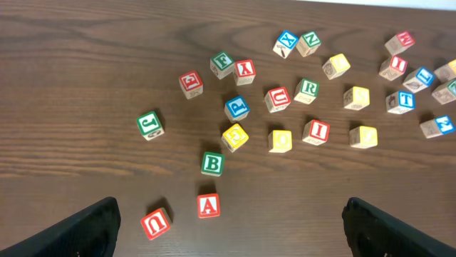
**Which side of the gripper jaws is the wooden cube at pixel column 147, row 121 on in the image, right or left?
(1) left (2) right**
(1)

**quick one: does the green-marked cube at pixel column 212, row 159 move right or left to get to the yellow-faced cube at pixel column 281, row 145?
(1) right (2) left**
(1)

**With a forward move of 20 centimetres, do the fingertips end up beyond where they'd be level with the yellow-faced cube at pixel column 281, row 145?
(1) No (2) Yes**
(1)

